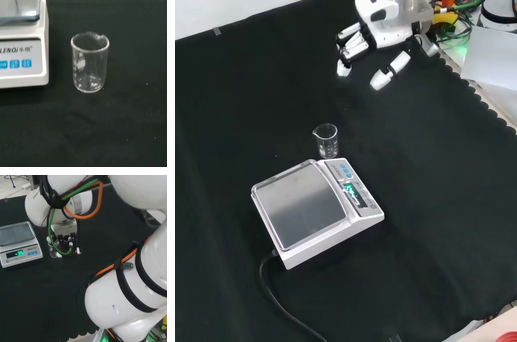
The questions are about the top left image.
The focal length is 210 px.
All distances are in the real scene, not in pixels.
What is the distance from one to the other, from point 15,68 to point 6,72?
0.01 meters

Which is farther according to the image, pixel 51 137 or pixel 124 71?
pixel 124 71

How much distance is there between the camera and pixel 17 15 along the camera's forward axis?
1.128 feet

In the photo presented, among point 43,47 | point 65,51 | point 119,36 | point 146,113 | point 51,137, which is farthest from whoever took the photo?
point 119,36

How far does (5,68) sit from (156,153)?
22.7 cm

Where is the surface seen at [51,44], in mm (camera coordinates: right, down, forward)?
(-62, -75, 421)

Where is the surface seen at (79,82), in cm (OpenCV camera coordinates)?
(-0.7, -0.1, 31.8)

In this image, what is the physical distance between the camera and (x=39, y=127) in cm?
27.7

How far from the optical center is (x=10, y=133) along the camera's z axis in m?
0.27

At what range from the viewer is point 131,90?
330 millimetres

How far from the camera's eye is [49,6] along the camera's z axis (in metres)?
0.56

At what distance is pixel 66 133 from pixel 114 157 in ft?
0.22

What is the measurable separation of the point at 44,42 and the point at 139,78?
0.16 meters

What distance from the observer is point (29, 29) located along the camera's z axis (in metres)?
0.34

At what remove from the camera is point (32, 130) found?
0.27 metres

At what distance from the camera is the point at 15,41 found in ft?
1.06

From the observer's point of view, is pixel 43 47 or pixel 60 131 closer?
pixel 60 131

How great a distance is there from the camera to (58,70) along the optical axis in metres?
0.36

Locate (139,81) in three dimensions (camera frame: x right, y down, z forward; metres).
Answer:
(0.092, -0.003, 0.345)

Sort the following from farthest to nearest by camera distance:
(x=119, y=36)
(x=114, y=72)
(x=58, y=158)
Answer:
1. (x=119, y=36)
2. (x=114, y=72)
3. (x=58, y=158)

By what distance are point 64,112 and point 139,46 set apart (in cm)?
22.2

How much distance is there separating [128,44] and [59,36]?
0.469 ft

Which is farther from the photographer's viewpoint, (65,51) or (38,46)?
(65,51)
